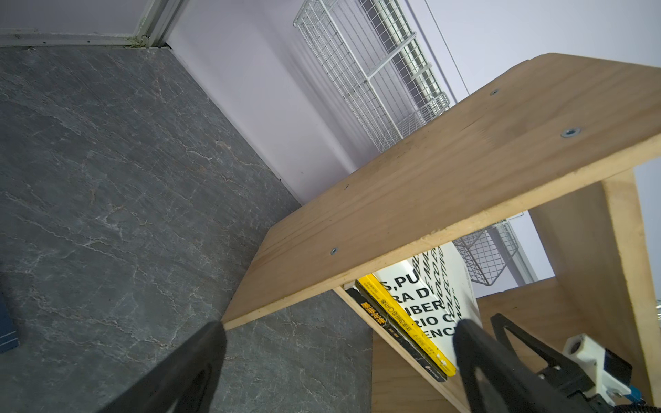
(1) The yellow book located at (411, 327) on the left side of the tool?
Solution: no
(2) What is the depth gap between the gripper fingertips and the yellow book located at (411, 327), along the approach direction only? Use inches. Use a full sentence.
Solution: The yellow book located at (411, 327) lies ahead of the gripper tips, along the gripper axis, by 4.4in.
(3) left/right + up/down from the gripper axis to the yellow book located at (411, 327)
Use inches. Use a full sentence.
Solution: The in-plane displacement from the gripper axis to the yellow book located at (411, 327) amounts to 3.5in to the right and 5.7in down.
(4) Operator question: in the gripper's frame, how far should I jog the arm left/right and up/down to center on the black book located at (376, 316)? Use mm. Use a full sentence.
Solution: The in-plane displacement from the gripper axis to the black book located at (376, 316) amounts to 46mm to the right and 123mm down.
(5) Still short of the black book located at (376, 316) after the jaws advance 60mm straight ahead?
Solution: yes
